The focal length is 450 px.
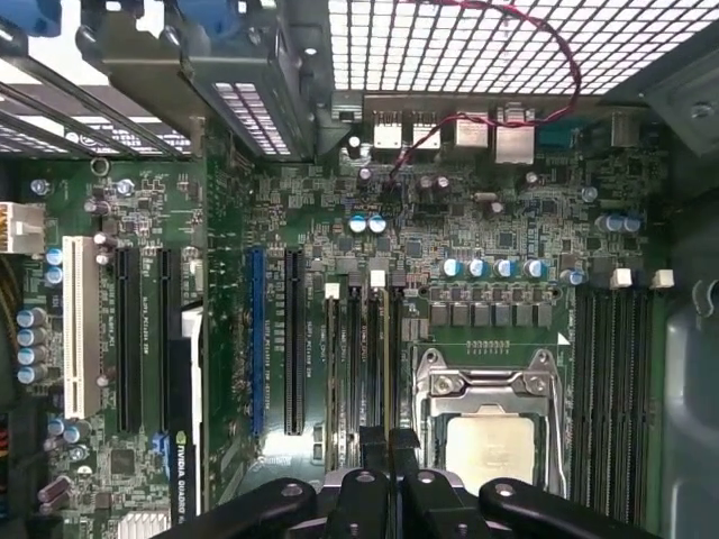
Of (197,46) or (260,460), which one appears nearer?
(197,46)

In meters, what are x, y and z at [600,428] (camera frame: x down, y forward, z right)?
(0.076, 0.220, 0.121)

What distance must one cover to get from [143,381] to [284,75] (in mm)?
168

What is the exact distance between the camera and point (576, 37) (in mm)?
134

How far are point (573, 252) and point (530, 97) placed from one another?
8.1 cm

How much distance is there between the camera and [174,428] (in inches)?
5.97

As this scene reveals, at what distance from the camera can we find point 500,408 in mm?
216

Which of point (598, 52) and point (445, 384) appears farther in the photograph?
point (445, 384)

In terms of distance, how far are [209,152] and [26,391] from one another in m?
0.16

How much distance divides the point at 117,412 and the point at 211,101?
15.9cm

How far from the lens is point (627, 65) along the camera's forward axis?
155 mm

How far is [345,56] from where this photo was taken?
15.0 centimetres

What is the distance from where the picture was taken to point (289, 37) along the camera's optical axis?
0.415 ft

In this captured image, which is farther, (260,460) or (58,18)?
(260,460)

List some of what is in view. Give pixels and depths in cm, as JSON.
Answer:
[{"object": "silver processor", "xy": [484, 450], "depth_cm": 21.6}]

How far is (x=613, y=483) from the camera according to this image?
222mm

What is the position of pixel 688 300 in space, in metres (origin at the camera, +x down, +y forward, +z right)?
(0.012, 0.213, 0.160)

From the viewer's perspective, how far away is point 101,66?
112 mm
